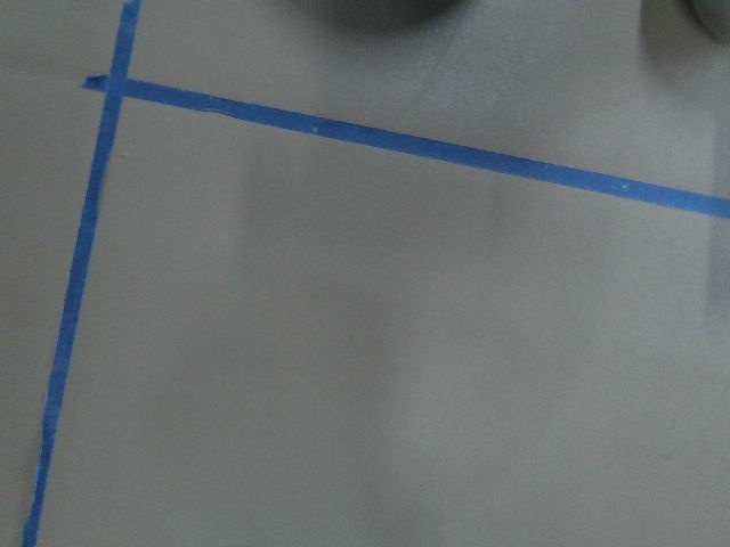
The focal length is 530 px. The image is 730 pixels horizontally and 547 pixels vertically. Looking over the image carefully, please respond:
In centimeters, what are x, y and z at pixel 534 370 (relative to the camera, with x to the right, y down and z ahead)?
(9.2, 5.4, 28.8)

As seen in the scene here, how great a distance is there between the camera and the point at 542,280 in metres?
0.286

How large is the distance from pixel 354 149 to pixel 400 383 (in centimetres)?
13.1

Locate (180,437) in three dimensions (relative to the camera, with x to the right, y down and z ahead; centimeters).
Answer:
(-10.4, 9.3, 29.7)

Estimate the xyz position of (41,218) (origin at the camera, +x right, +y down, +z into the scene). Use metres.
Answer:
(-0.182, -0.030, 0.295)

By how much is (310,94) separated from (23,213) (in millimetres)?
175

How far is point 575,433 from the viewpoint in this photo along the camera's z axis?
0.289 metres

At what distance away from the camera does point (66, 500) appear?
0.986 ft

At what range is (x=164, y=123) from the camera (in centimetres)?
29.0

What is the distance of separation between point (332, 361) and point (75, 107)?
0.657 ft

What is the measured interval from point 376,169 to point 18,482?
0.271 metres

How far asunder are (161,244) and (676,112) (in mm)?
288

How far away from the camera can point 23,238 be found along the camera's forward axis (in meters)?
0.295

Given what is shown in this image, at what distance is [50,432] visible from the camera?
29.9 centimetres

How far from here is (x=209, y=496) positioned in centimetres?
29.7

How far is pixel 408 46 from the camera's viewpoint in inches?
11.17

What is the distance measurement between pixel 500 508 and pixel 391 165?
19.8 centimetres

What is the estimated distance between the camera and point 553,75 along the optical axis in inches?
11.08
